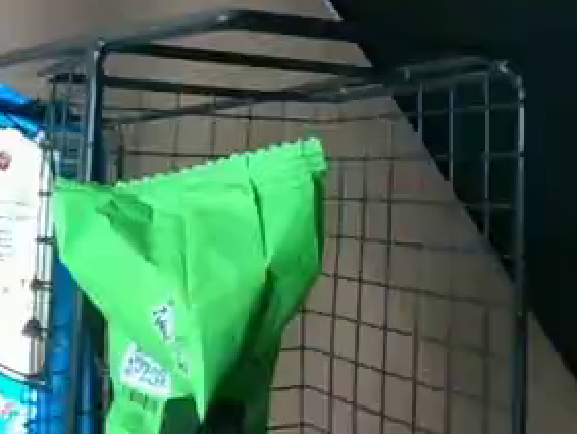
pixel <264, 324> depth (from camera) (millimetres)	153
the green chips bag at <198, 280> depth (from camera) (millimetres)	150
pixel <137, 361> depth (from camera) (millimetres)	158
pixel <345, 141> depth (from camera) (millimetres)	721
